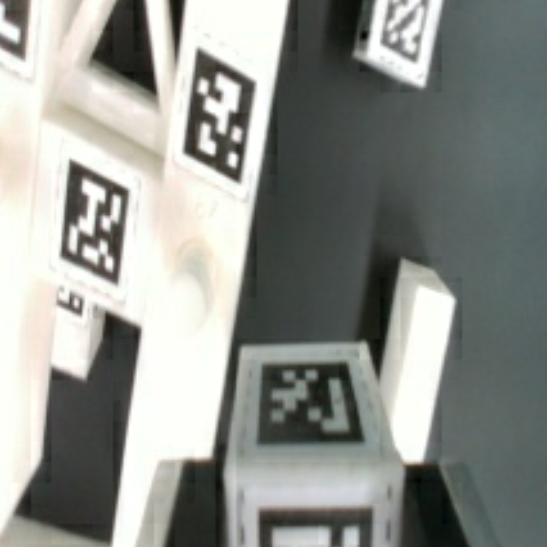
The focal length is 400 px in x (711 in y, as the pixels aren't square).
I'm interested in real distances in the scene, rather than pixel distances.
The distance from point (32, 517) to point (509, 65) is thirty-three centimetres.
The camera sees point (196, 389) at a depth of fourteen centimetres.
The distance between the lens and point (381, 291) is twenty-five centimetres.
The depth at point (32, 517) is twenty-six centimetres.
